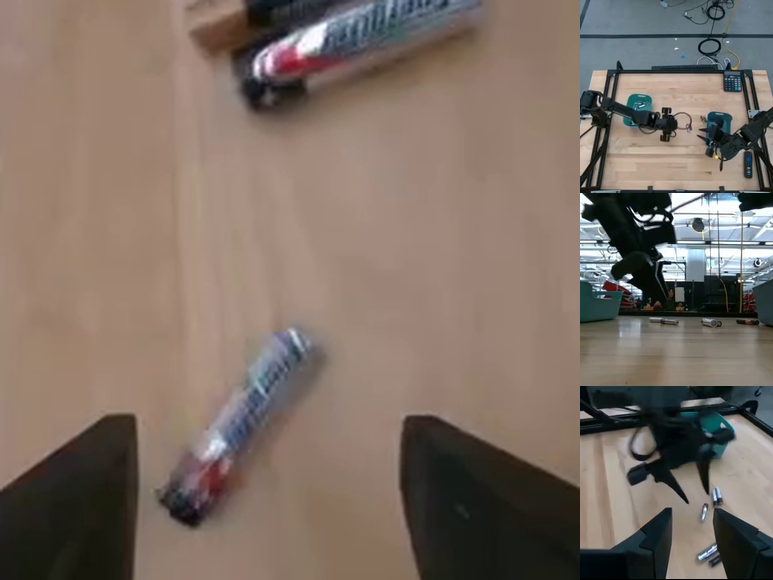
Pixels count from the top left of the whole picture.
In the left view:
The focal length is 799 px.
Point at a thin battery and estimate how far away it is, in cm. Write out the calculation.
Position in the image: (241, 423)
Edges: (172, 517), (307, 335)
Apparent size = sqrt((307 - 172)^2 + (517 - 335)^2) = 227 px
Actual size: about 4.4 cm
Depth = focal length * actual size / apparent size = 799 * 4.4 / 227 = 15.5 cm
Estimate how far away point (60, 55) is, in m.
0.186
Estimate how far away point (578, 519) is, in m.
0.073
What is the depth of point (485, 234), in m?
0.149
